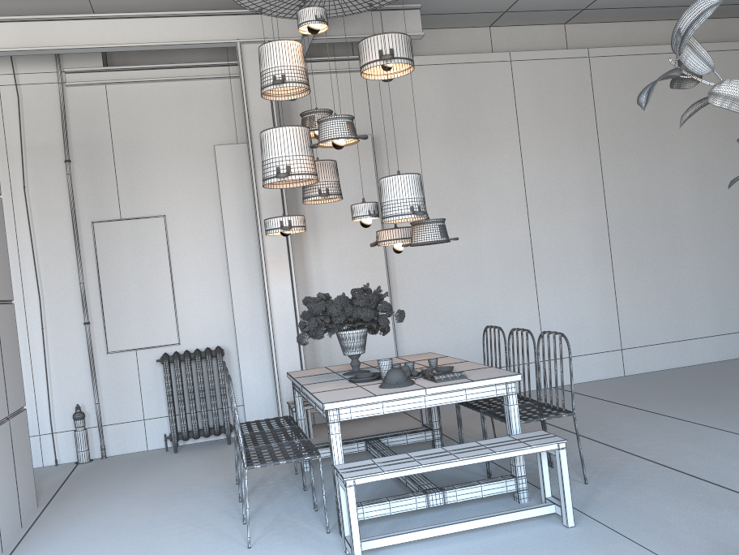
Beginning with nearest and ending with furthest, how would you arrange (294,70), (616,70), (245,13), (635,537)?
(635,537) → (294,70) → (245,13) → (616,70)

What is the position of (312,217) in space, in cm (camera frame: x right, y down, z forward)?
(-60, -63, 752)

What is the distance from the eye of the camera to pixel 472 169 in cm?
812

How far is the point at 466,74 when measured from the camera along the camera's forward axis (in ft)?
26.7

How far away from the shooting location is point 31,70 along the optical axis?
709cm

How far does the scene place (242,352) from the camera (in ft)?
24.0

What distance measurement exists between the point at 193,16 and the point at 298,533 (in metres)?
4.91

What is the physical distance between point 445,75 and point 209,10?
2691mm

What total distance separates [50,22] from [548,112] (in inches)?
210

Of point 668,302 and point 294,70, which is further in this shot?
point 668,302

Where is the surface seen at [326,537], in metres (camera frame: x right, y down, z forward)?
(-0.25, 1.52, 4.18)

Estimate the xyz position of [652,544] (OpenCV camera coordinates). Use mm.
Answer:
(1407, 1327, 3581)

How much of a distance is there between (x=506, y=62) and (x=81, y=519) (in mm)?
6376

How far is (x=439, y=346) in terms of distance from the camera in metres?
7.97

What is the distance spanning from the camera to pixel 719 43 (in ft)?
29.2

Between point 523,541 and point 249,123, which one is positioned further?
point 249,123

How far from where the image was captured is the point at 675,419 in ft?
20.1

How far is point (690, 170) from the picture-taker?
8763 mm

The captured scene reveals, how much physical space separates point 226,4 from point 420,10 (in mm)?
2139

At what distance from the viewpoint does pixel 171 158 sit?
7.37 meters

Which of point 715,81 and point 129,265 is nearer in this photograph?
point 129,265

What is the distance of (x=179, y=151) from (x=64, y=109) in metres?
1.16

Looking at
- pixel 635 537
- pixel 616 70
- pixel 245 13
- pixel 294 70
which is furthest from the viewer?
pixel 616 70
